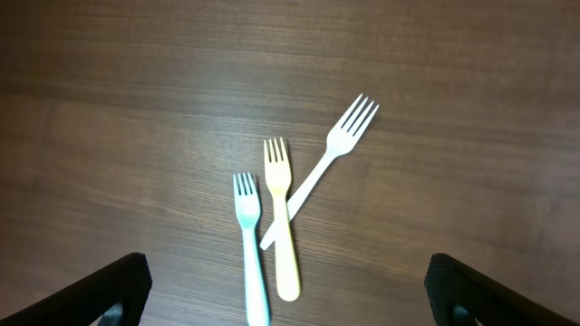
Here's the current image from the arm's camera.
[request] For alignment with the white plastic fork at (345, 134), would you move the gripper left or right? Reply in plain English.
[reply] To bring the tool in line with the white plastic fork at (345, 134), nudge it right.
[request] The white plastic fork at (345, 134): how far in front of the fingers, along the direction the hand points? Reply in plain English.
[reply] To be level with the white plastic fork at (345, 134), the gripper must still advance 0.203 m.
